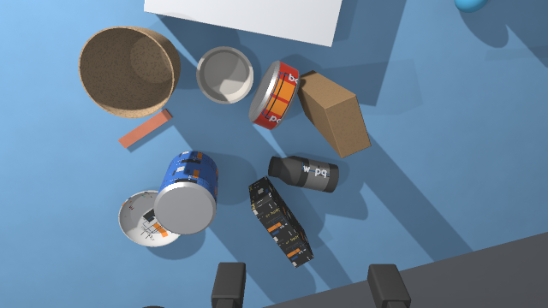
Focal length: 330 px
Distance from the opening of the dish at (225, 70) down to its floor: 0.02 m
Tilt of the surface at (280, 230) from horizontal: 0 degrees
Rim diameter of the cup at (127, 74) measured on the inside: 0.08 m
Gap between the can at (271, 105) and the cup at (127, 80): 0.10 m
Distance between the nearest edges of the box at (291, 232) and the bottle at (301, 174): 0.01 m
